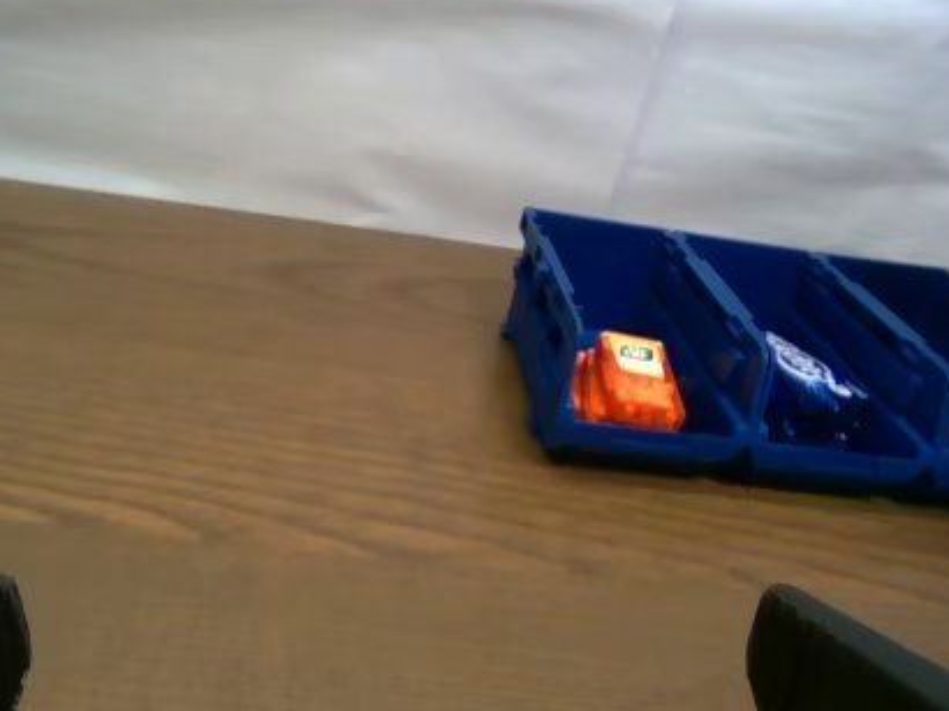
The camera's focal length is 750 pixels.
Question: how far r the fingers from the orange candy @ (623, 387)
Answer: Approx. 0.317 metres.

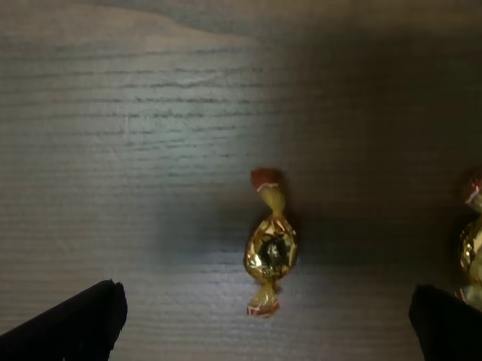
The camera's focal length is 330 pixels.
Question: how far r the fingers from the gold-wrapped candy @ (271, 246)
Answer: Approx. 0.026 metres.

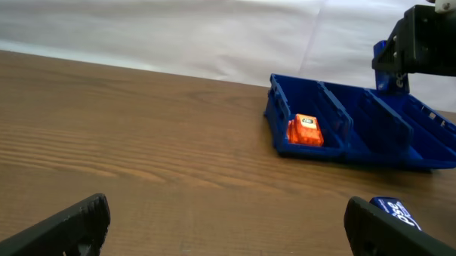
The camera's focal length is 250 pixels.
Question: how far r the fingers from the orange candy @ (303, 132)
Answer: Approx. 0.317 metres.

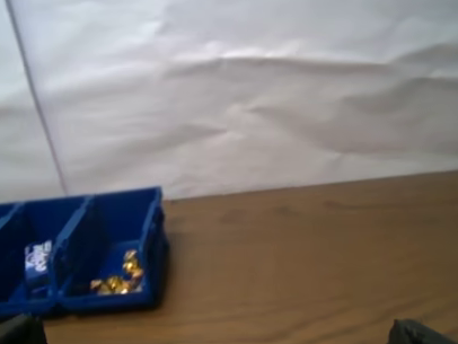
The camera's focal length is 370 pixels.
Question: how far r the fingers from the blue plastic tray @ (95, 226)
Answer: Approx. 0.411 metres.

